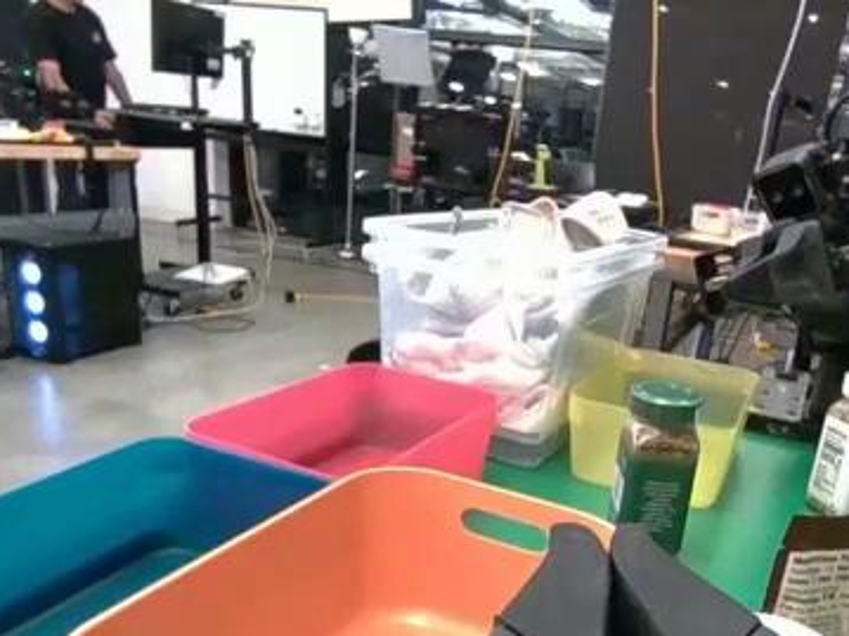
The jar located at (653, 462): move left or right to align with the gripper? left
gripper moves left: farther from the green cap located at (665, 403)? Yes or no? yes
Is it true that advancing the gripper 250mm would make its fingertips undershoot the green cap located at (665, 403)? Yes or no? yes
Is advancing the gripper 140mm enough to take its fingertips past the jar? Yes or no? no
